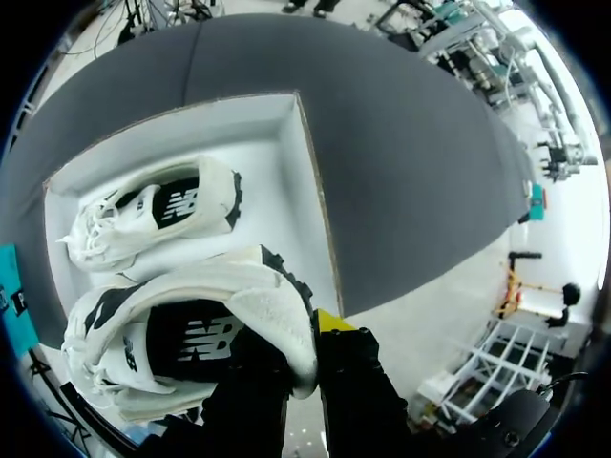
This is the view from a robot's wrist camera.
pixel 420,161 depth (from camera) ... 368 mm
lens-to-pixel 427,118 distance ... 384 mm
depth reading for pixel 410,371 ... 1546 mm
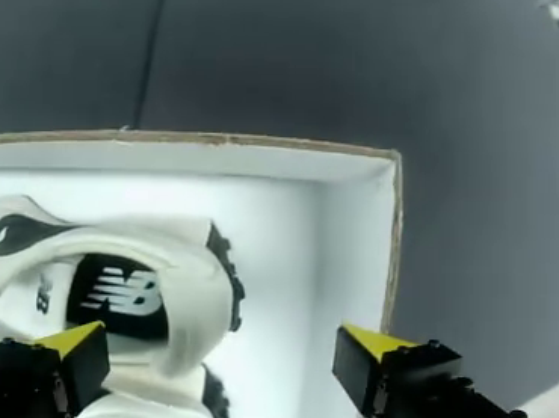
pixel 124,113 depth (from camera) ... 215 mm
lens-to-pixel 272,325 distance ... 239 mm
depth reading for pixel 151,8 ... 217 mm
